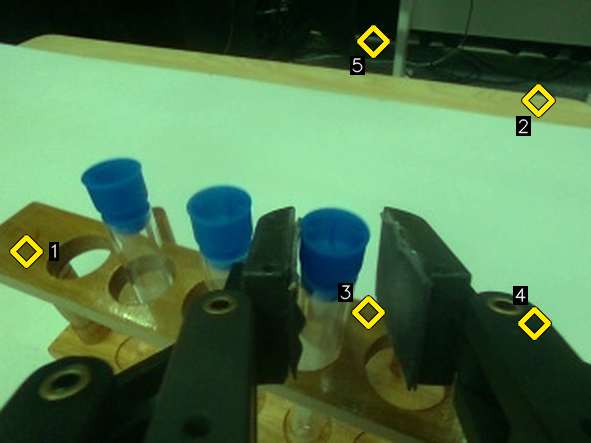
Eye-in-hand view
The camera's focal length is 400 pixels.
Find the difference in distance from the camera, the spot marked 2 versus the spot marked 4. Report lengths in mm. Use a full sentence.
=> The depth offset of the spot marked 2 relative to the spot marked 4 is 356 mm.
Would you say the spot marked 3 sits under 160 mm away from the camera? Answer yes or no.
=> yes
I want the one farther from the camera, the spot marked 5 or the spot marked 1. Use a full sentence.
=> Of the spot marked 5 and the spot marked 1, the one with the larger depth is the spot marked 5.
